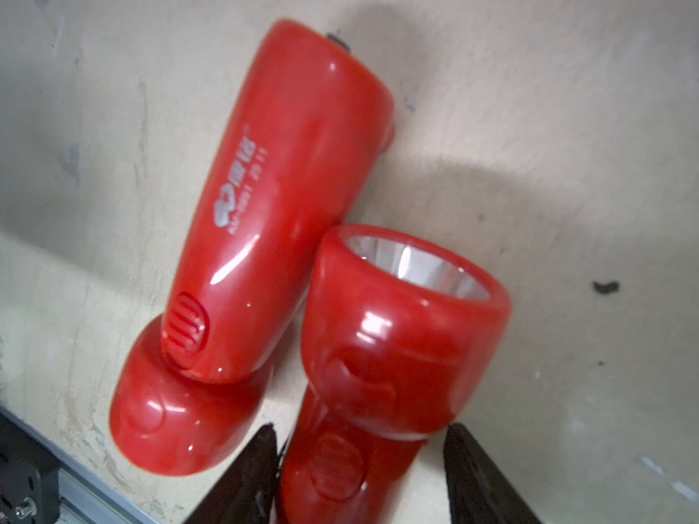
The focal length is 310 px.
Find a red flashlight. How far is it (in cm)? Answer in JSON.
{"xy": [309, 133], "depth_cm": 6.7}
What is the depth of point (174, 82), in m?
0.120
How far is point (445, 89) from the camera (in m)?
0.087
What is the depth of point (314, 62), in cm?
6.4
